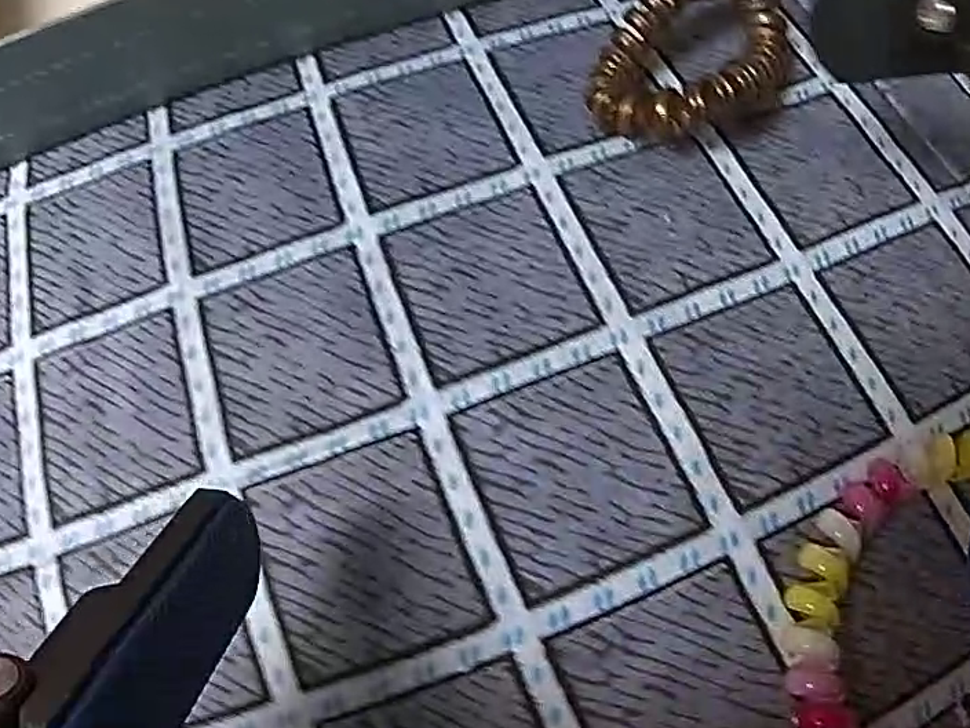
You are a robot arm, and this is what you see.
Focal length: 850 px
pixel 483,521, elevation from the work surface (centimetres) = 0.0
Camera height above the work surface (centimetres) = 13.9
